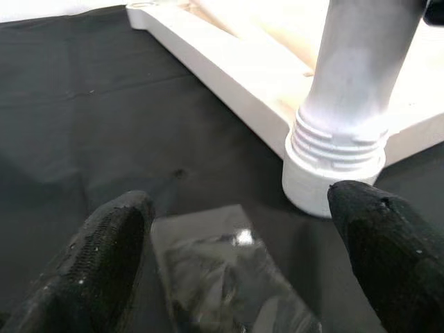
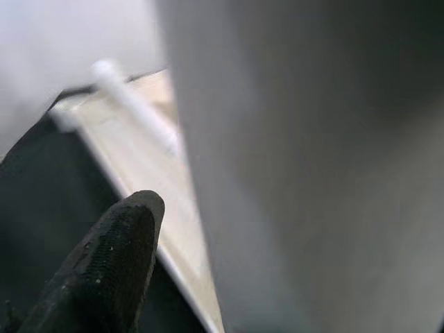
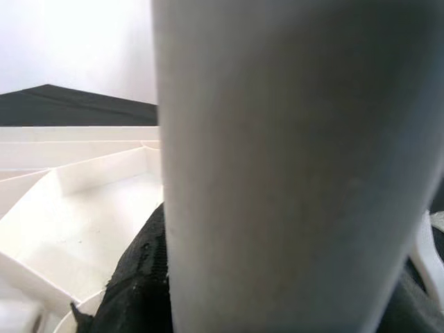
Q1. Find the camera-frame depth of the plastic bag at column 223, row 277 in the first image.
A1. Approx. 6.2 inches.

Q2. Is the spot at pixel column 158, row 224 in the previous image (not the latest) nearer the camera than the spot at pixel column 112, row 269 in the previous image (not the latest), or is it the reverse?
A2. The spot at pixel column 112, row 269 in the previous image (not the latest).

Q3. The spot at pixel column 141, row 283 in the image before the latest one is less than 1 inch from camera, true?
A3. No.

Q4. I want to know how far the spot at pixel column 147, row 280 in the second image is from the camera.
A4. Approx. 3.1 inches.

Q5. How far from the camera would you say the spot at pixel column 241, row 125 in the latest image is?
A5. Approx. 2.0 inches.

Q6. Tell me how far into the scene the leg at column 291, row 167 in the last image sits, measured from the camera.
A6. Approx. 1.9 inches.

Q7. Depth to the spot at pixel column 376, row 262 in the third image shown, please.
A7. Approx. 2.3 inches.

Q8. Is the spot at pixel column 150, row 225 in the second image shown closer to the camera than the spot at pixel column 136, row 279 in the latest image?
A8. No.

